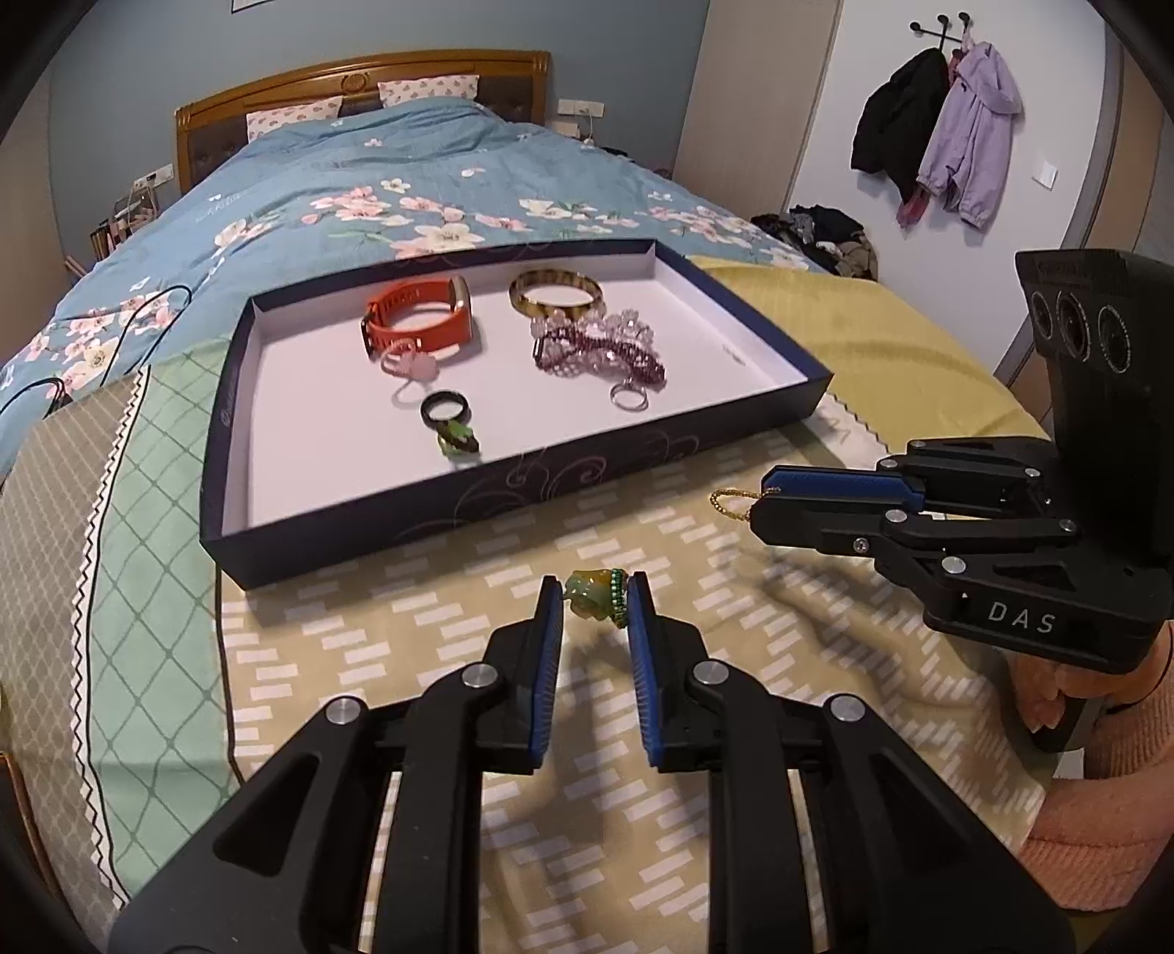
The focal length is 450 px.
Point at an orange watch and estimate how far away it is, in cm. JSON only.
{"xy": [381, 336], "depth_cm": 21.1}
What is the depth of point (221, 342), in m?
0.213
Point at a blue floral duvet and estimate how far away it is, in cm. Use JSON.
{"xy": [425, 177], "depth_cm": 77.8}
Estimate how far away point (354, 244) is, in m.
0.429
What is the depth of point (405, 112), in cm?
123.5
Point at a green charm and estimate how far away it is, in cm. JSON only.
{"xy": [596, 594], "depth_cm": 12.1}
